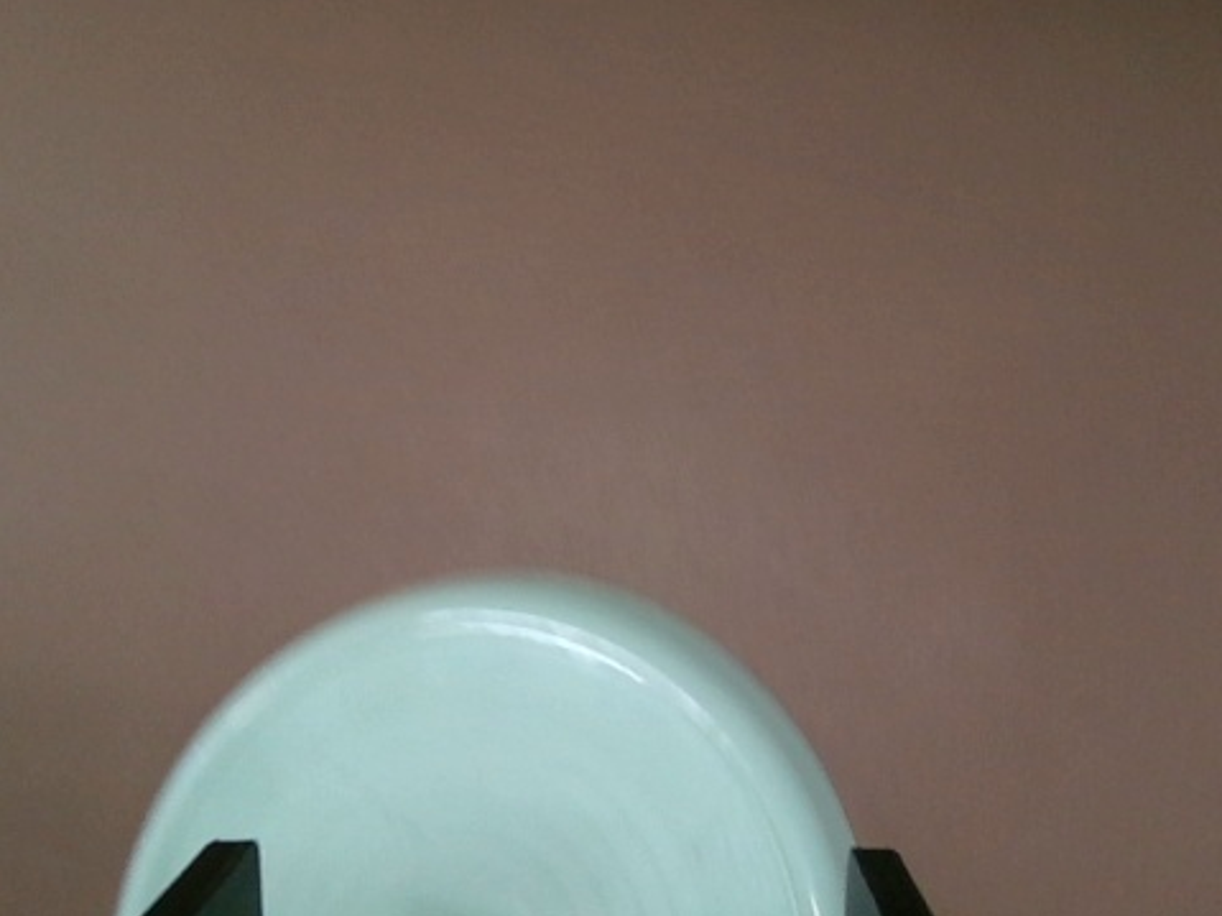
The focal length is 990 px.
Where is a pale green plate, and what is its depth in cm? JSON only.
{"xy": [554, 840], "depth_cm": 21.3}
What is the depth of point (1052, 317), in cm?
25.2
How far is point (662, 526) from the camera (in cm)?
25.4
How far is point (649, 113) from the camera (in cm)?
28.8
